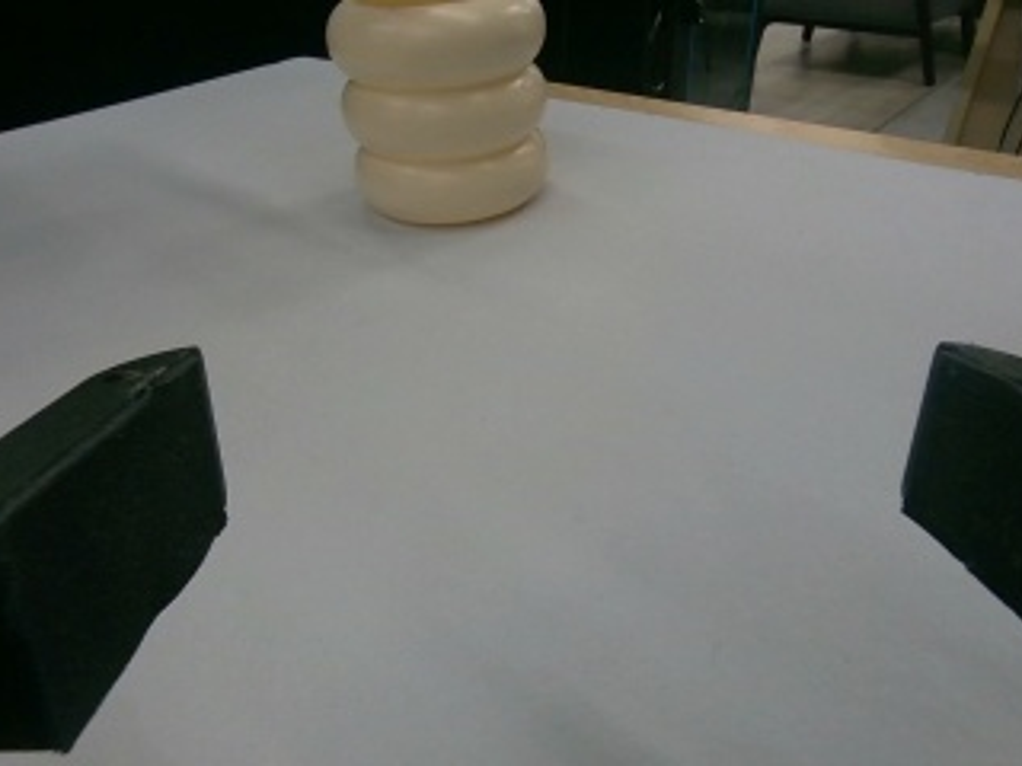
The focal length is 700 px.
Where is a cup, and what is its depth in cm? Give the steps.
Pixel: (439, 110)
Endpoints: (343, 113), (541, 113)
Size in the image = 541 - 343 = 198 px
Actual size: about 9.4 cm
Distance from the camera = focal length * actual size / size in the image = 700 * 9.4 / 198 = 33.2 cm
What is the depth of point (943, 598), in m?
0.162
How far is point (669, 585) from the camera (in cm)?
17.0
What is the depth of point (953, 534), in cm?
8.3
